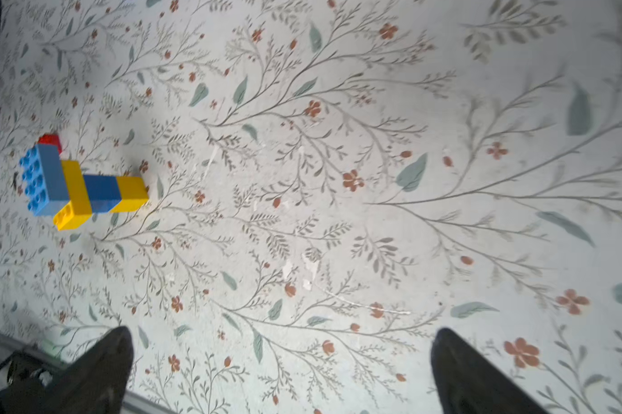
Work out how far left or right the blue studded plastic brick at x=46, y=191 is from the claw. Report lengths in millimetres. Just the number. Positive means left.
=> 234
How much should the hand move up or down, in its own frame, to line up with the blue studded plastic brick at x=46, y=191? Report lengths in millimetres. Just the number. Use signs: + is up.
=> -60
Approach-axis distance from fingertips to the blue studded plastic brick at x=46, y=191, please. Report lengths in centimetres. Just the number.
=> 19.2
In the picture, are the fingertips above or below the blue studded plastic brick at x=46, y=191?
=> below
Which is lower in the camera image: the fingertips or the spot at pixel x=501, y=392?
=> the spot at pixel x=501, y=392
